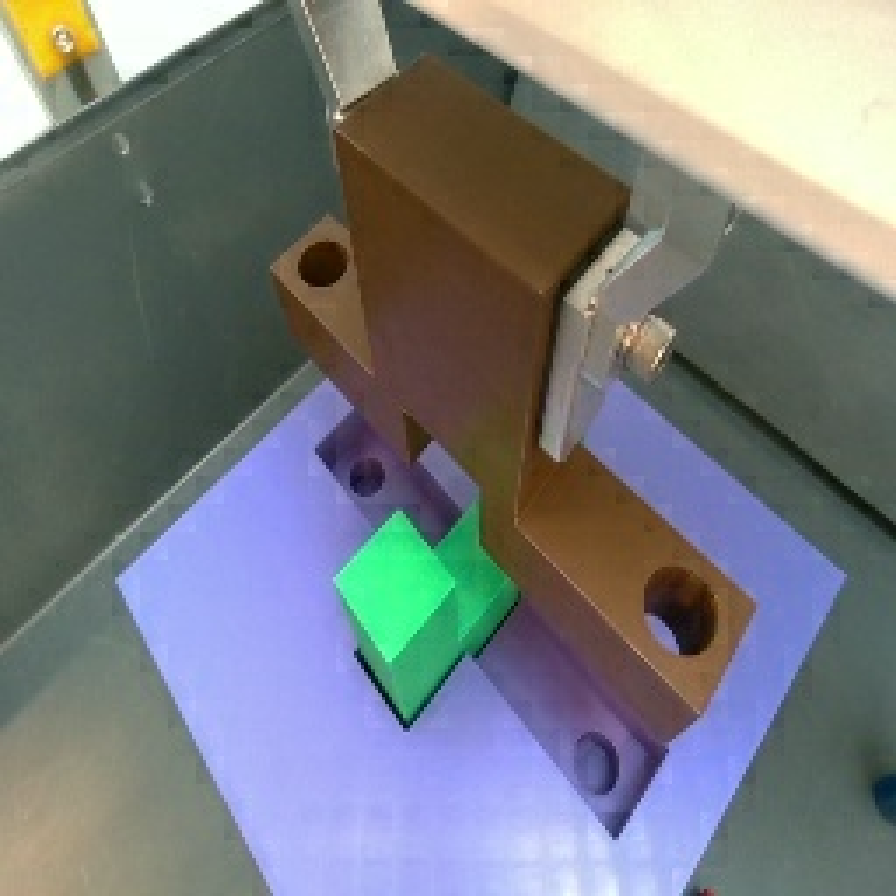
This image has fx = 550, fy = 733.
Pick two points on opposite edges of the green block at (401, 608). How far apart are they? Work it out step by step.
Real span ≈ 5.8 cm
Edge pixels: (362, 550), (445, 675)
Apparent span = √((445 − 362)² + (675 − 550)²) = 150 px
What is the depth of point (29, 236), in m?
0.244
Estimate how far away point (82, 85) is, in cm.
28.1
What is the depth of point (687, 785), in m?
0.200
